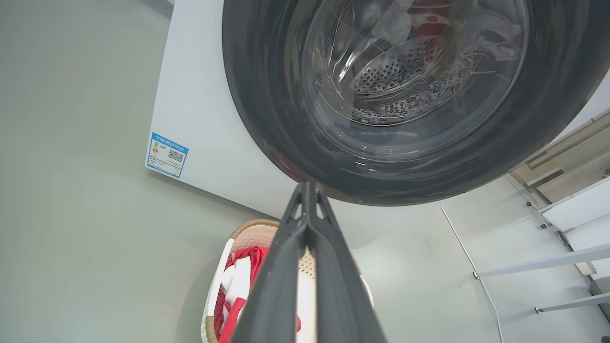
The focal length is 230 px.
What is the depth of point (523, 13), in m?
0.260
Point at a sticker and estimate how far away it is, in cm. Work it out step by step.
Position in the image: (168, 153)
Edges: (149, 149), (184, 162)
Apparent size = sqrt((184 - 149)^2 + (162 - 149)^2) = 37 px
Physical size ≈ 7.8 cm
Depth = focal length * physical size / apparent size = 230 * 7.8 / 37 = 48.5 cm
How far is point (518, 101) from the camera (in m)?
0.322
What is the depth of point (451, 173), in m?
0.414
